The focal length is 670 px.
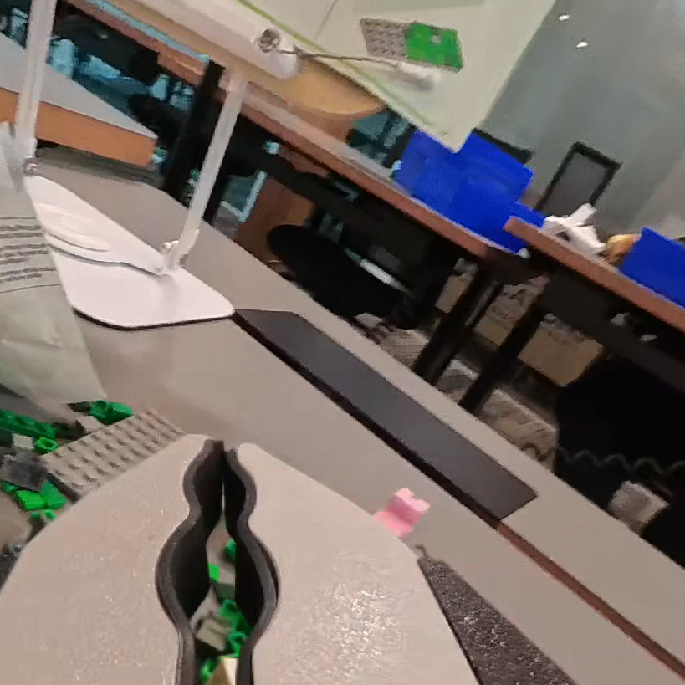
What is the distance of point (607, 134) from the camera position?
3.930 meters

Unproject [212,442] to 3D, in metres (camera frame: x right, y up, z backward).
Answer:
(-0.025, -0.019, -0.120)

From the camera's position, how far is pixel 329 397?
1.615 feet

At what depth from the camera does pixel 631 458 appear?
1.656 meters

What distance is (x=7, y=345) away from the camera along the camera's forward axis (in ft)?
0.746

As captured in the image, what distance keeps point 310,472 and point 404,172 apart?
172.4 cm

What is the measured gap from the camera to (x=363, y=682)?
71 mm

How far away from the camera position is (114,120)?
2.377ft

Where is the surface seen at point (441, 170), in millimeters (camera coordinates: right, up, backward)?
(210, 388, -1877)

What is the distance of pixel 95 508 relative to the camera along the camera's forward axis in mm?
96

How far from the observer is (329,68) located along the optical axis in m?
0.423

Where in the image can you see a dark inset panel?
(383,400)

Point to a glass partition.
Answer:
(652, 87)
